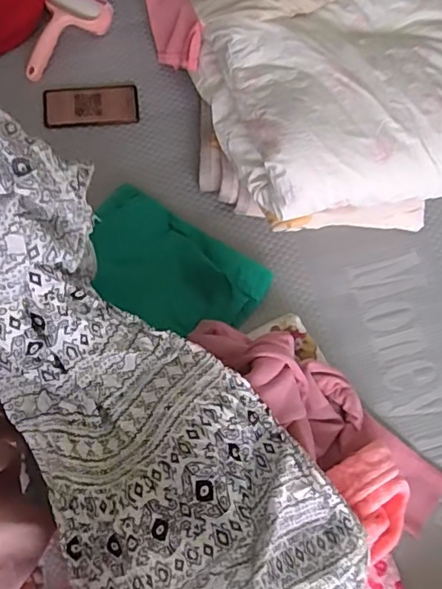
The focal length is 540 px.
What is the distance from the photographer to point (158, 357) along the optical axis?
22.29 inches

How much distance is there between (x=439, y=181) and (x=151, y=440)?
54.1 cm

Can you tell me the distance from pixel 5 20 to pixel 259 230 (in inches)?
21.24

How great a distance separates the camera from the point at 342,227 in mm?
869

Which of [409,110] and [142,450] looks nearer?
[142,450]

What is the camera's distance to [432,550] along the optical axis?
733mm

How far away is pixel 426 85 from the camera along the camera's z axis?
766 mm

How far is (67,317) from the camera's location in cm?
49.4

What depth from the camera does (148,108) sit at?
2.998 ft

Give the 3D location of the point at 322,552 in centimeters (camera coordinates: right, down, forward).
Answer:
(10.5, 26.9, 55.7)

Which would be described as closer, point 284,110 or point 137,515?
point 137,515

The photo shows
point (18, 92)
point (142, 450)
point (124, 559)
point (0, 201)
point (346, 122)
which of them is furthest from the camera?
point (18, 92)

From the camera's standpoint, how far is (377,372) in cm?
81.0

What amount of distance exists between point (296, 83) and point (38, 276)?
0.46 meters

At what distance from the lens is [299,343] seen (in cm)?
78.7

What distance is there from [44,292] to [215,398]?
20.1 centimetres

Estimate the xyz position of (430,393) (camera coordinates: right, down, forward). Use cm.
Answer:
(30.4, 14.6, 80.6)

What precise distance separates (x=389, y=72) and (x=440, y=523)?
61.8 cm

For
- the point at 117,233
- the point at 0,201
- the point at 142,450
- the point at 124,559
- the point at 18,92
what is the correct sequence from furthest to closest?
the point at 18,92 > the point at 117,233 > the point at 142,450 > the point at 124,559 > the point at 0,201

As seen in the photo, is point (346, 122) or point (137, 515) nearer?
point (137, 515)

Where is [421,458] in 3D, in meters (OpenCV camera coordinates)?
(0.280, 0.232, 0.768)

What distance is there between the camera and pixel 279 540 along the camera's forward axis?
1.742 ft

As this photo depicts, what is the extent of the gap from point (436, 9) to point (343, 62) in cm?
20.6
